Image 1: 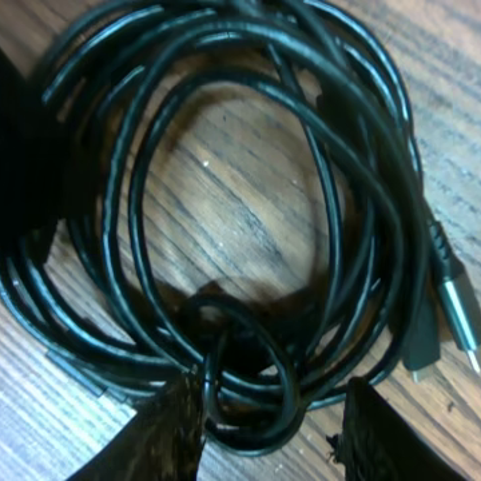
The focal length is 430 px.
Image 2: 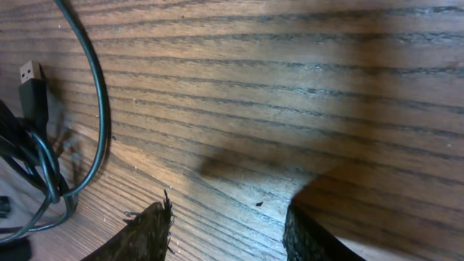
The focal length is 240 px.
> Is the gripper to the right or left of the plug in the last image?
Right.
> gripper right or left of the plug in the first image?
Left.
